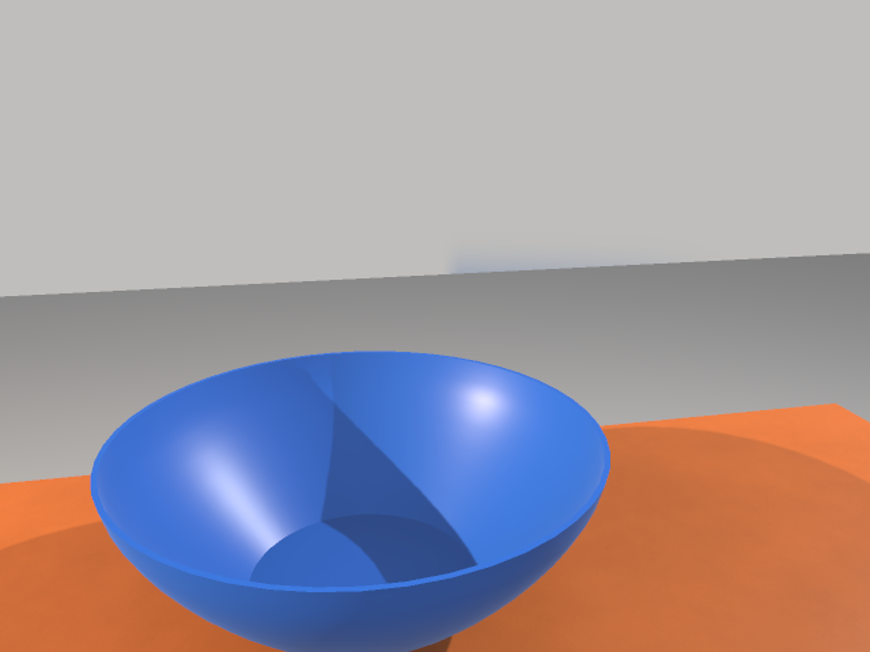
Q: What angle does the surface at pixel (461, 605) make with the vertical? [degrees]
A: Approx. 26°
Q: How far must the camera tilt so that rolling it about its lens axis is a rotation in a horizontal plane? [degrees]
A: Approx. 72°
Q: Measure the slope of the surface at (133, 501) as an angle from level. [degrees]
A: Approx. 58°
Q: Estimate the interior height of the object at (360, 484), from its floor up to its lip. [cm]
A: Approx. 6 cm
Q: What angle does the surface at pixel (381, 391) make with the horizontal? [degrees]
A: Approx. 61°
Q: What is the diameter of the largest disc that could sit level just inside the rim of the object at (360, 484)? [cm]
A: Approx. 18 cm
